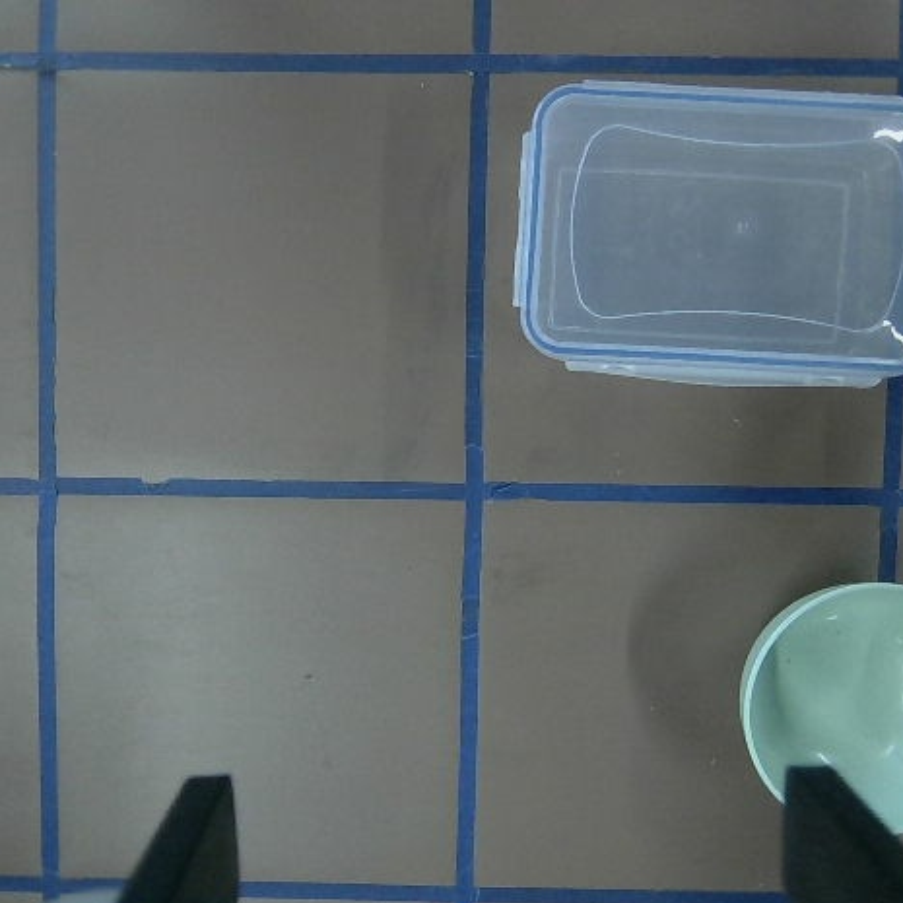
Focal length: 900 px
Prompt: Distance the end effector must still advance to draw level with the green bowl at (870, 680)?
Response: About 13.7 inches.

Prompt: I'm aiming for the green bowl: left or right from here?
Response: Right.

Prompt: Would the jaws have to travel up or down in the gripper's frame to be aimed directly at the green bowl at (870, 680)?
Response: Down.

